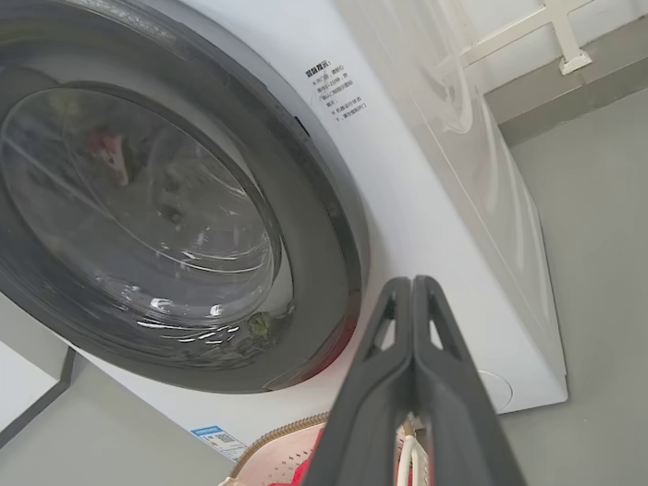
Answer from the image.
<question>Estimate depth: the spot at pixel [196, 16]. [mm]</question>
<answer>318 millimetres</answer>
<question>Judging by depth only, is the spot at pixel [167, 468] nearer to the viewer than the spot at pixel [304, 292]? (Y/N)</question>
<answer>N</answer>
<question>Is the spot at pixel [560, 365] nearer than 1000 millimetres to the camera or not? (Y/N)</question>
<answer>Y</answer>
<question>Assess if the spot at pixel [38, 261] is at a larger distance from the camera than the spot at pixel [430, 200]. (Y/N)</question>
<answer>Y</answer>
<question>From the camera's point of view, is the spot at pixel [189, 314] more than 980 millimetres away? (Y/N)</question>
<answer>N</answer>
